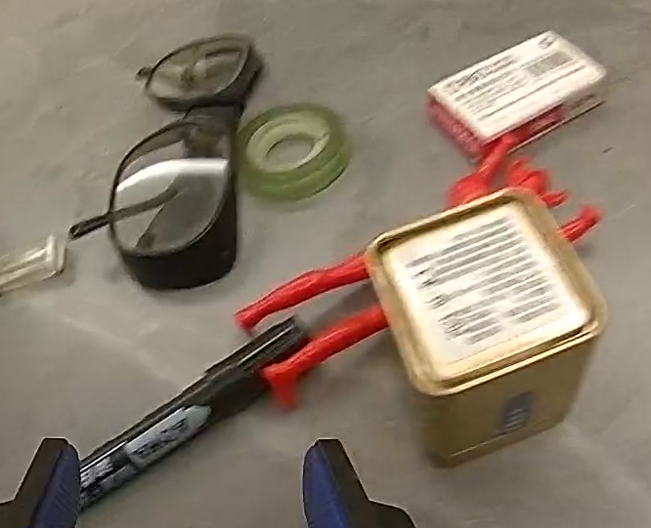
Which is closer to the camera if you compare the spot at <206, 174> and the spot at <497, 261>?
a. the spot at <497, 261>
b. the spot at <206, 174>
a. the spot at <497, 261>
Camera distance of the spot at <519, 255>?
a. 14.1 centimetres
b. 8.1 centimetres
a. 14.1 centimetres
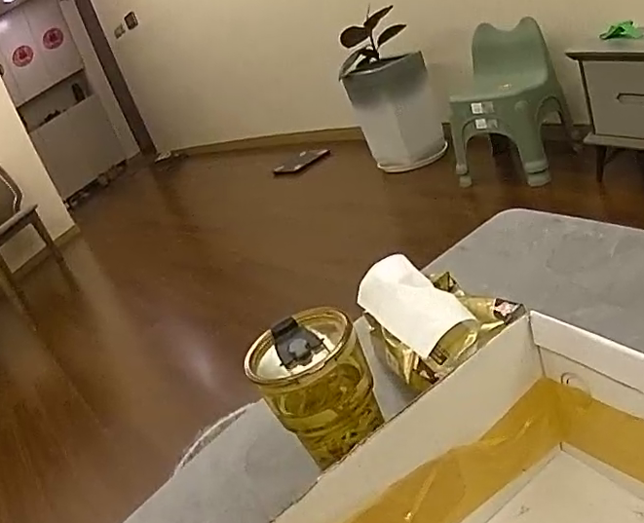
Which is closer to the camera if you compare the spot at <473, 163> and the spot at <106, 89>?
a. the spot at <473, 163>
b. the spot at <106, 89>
a. the spot at <473, 163>
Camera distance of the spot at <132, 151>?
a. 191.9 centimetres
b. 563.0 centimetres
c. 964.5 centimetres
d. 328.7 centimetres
b. 563.0 centimetres
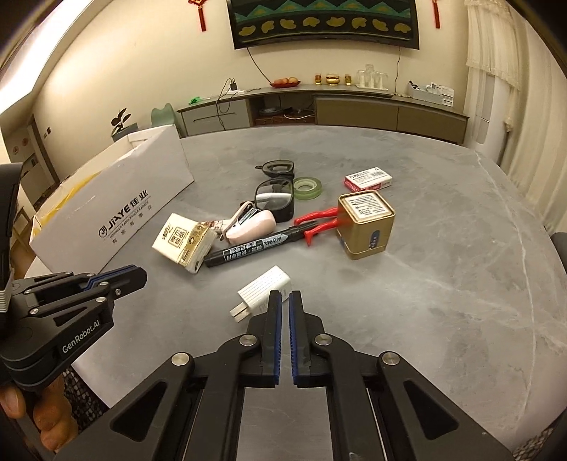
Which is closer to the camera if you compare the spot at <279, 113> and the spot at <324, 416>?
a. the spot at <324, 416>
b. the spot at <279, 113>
a. the spot at <324, 416>
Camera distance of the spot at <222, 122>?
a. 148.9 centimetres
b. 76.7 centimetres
a. 148.9 centimetres
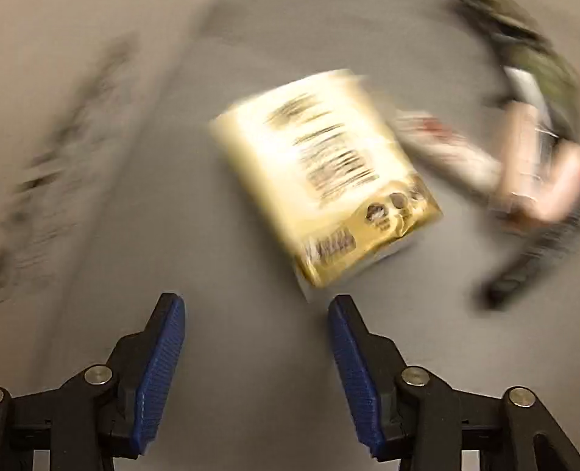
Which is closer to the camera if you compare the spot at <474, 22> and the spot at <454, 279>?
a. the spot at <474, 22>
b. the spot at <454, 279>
b. the spot at <454, 279>
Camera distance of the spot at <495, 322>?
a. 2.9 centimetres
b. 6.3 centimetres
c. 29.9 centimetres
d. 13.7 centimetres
d. 13.7 centimetres
